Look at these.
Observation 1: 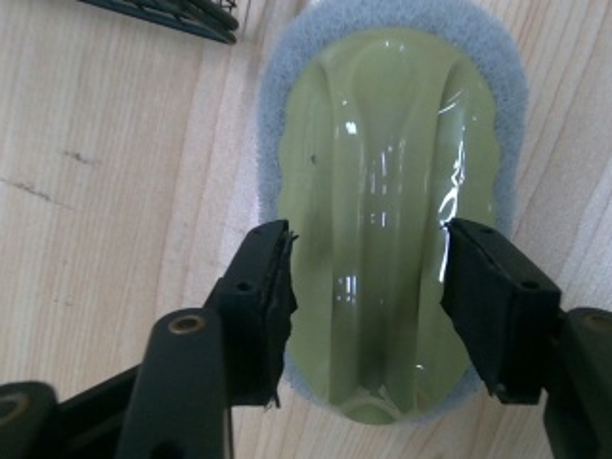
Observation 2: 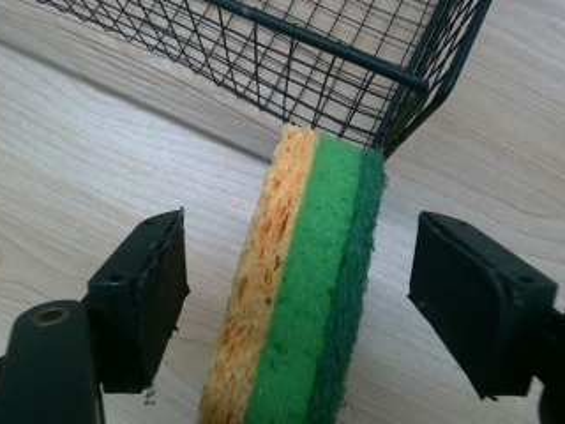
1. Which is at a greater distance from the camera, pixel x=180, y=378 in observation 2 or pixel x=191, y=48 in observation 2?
Pixel x=191, y=48 in observation 2.
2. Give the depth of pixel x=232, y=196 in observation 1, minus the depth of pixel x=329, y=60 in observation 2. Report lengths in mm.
-35 mm.
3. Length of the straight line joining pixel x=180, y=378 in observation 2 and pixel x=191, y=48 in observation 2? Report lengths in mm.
160 mm.
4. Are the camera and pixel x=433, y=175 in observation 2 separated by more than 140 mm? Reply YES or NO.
YES.
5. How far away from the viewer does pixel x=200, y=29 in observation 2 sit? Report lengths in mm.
196 mm.
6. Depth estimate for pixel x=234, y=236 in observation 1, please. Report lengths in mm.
162 mm.
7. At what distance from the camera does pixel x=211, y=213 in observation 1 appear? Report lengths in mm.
162 mm.
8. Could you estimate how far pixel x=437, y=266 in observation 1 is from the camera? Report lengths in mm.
94 mm.
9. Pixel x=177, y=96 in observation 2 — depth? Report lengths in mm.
190 mm.
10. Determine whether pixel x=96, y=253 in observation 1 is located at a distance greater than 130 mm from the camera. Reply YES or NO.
YES.
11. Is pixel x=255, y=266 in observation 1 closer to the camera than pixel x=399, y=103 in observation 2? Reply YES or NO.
YES.
